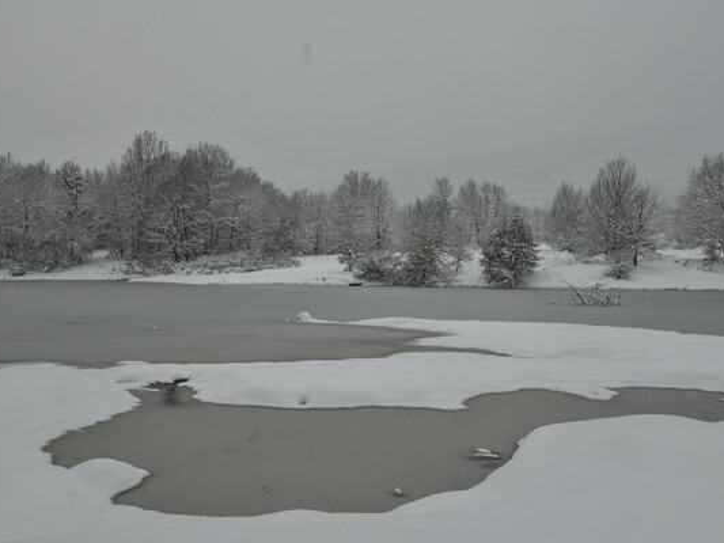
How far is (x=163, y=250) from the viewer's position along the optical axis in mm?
47977

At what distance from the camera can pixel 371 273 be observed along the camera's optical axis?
136 feet

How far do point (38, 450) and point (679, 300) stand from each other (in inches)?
1067

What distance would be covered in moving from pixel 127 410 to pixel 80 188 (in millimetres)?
65922

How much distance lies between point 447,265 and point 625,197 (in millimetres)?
16729

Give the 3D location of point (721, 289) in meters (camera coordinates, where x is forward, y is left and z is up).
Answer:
(32.56, -23.31, -1.18)

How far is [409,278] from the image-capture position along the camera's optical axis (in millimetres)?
39818

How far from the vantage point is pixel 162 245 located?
48.8 metres

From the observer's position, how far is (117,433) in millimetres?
6056

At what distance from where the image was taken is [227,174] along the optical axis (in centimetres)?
5219

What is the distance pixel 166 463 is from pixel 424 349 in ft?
24.2

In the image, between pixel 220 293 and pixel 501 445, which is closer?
pixel 501 445

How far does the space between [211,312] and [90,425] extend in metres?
14.1

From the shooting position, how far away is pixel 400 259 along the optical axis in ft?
135

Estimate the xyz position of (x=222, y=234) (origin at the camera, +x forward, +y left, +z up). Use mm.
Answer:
(54419, 15015, 4020)

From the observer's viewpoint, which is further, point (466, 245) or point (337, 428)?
point (466, 245)

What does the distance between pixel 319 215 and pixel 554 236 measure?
102ft

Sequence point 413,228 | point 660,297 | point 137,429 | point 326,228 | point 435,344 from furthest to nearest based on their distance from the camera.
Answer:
point 326,228, point 413,228, point 660,297, point 435,344, point 137,429

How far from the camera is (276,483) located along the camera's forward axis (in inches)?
180

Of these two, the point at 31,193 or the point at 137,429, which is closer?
the point at 137,429

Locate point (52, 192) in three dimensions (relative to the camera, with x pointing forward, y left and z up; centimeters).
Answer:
(5342, 3257, 837)

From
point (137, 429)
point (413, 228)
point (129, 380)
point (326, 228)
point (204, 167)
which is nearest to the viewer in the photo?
point (137, 429)

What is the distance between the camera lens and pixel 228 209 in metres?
51.9
